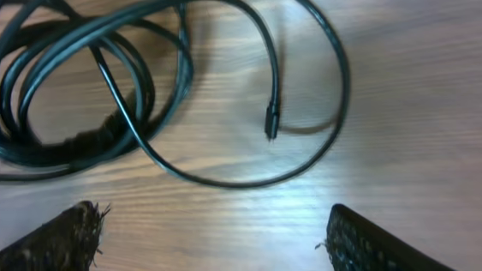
(1) does the small plug located at 272,112 fall within 90 mm of gripper tips
True or false?
Solution: False
